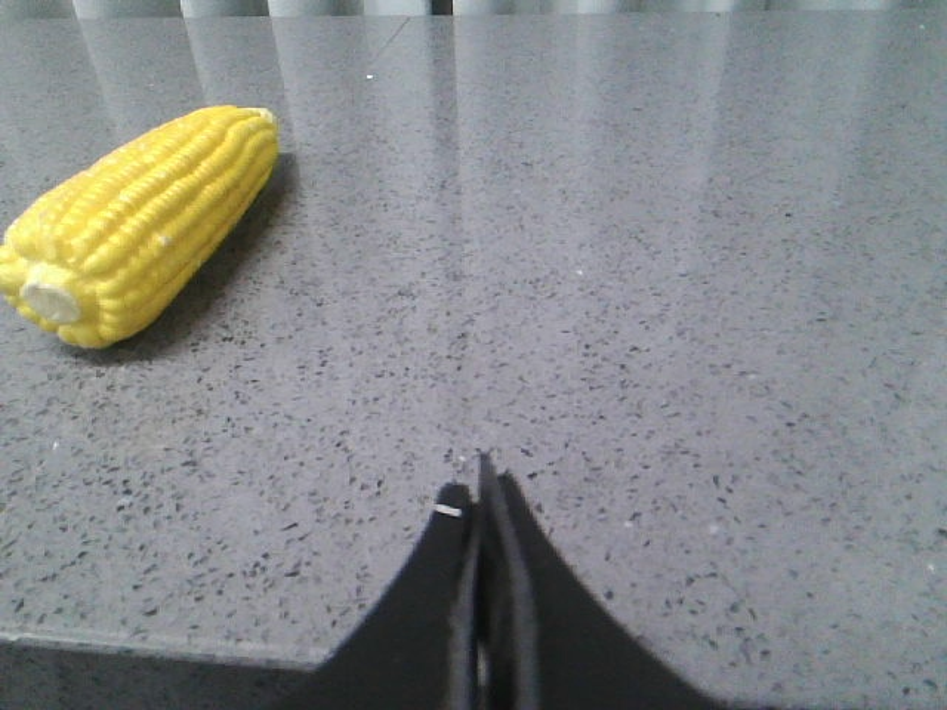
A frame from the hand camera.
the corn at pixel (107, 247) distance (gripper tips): 16.4 cm.
